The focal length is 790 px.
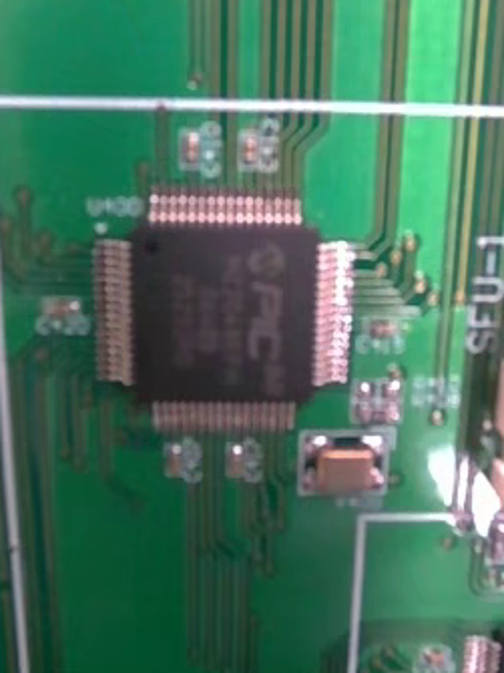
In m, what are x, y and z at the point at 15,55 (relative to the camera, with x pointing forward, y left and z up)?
(0.040, 0.012, 0.014)

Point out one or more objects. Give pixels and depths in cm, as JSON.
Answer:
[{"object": "chips", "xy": [227, 314], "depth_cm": 4.3}]

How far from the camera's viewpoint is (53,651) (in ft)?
0.164

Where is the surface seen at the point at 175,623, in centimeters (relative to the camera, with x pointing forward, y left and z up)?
(4.9, 0.5, -1.8)

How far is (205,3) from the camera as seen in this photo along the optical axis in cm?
3.9

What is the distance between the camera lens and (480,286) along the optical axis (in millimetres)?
43

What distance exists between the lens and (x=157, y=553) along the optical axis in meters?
0.048

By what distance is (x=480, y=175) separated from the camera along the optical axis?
4.2 centimetres

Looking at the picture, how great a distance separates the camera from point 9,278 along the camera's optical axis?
4.3cm

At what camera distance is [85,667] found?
0.050 meters

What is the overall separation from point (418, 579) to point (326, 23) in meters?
0.033

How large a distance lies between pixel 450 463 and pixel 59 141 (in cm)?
2.9

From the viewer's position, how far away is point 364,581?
0.049 meters

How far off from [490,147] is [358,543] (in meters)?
0.024
